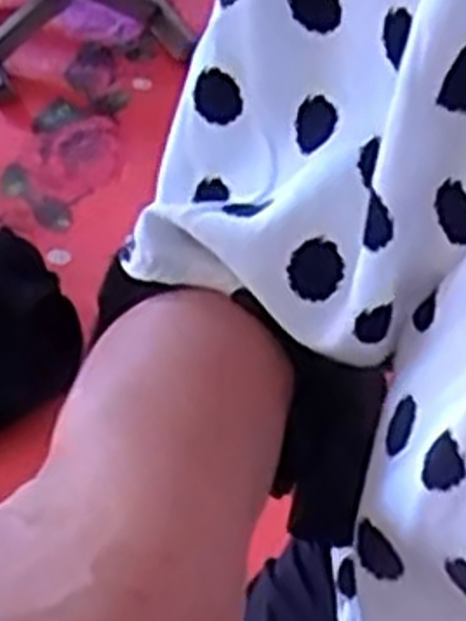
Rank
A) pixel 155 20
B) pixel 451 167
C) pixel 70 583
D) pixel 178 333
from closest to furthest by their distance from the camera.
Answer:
pixel 70 583 < pixel 451 167 < pixel 178 333 < pixel 155 20

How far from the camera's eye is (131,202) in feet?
3.639

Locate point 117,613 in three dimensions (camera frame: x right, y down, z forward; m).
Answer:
(-0.023, 0.061, 0.225)

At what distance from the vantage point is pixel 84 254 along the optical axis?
3.378ft

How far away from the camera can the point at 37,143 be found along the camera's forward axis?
111.9 cm

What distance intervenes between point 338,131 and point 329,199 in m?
0.023

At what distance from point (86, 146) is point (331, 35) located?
85.3 centimetres

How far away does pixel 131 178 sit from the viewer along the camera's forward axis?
113.2 cm

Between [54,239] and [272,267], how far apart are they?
0.773m

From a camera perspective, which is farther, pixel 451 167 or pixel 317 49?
pixel 317 49

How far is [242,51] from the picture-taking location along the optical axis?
31.3cm

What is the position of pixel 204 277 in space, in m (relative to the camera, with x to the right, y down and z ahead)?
(-0.008, -0.009, 0.309)

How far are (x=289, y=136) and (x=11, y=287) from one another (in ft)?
1.952

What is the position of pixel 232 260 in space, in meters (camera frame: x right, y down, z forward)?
(0.000, -0.013, 0.296)

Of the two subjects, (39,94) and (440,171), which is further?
(39,94)

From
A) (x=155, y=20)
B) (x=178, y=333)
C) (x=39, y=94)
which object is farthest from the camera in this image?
(x=155, y=20)

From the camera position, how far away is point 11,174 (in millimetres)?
1080

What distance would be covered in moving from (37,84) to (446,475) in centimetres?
100.1

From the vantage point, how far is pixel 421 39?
241mm

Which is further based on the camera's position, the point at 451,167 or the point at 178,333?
the point at 178,333

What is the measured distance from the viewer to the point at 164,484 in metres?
0.254

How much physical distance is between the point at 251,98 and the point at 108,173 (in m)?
0.823

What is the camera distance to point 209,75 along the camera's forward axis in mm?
319
